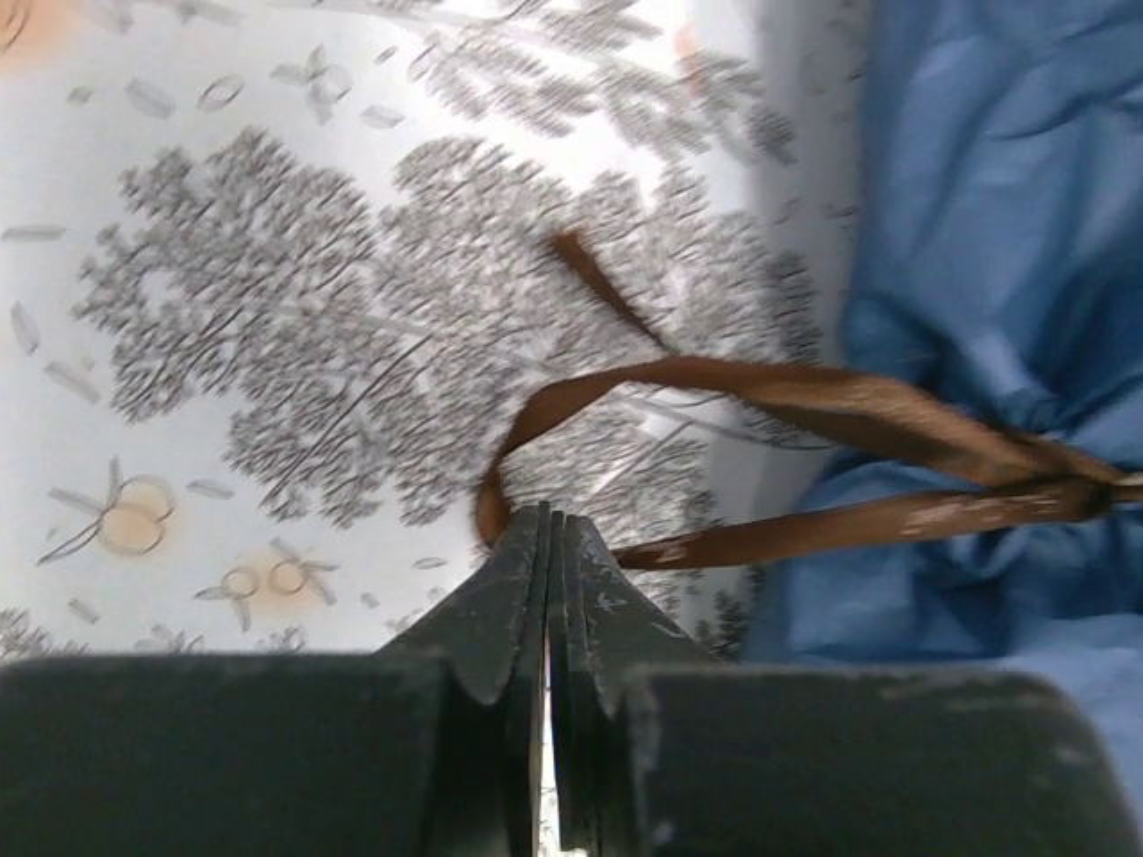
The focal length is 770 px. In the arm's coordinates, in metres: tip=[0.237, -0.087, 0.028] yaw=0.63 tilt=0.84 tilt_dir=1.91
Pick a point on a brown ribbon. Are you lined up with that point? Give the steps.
Brown ribbon: pixel (1047, 482)
Where the gripper would land if lowered straight down: (533, 515)
Offset right in the image ≈ 0.085 m
Offset up in the image ≈ 0.011 m
Image right, in the arm's axes = (cos(yaw), sin(yaw)) = (cos(0.63), sin(0.63)) = (0.808, 0.589)
Image up, in the arm's axes = (-sin(yaw), cos(yaw)) = (-0.589, 0.808)
Move = offset right · image right + offset up · image up = 0.085 · (0.808, 0.589) + 0.011 · (-0.589, 0.808) = (0.062, 0.059) m
Goal = tip + move = (0.237, -0.087) + (0.062, 0.059) = (0.299, -0.028) m
Distance to move = √(0.062² + 0.059²) = 0.086 m
Lined up (within 0.02 m)? 0.086 ≥ 0.02, so no
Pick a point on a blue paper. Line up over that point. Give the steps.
Blue paper: pixel (1088, 284)
Where the gripper would land if lowered straight down: (533, 515)
Offset right in the image ≈ 0.096 m
Offset up in the image ≈ 0.049 m
Image right, in the arm's axes = (cos(yaw), sin(yaw)) = (cos(0.63), sin(0.63)) = (0.808, 0.589)
Image up, in the arm's axes = (-sin(yaw), cos(yaw)) = (-0.589, 0.808)
Move = offset right · image right + offset up · image up = 0.096 · (0.808, 0.589) + 0.049 · (-0.589, 0.808) = (0.049, 0.096) m
Goal = tip + move = (0.237, -0.087) + (0.049, 0.096) = (0.286, 0.009) m
Distance to move = √(0.049² + 0.096²) = 0.108 m
Lined up before the move (within 0.02 m)? 0.108 ≥ 0.02, so no
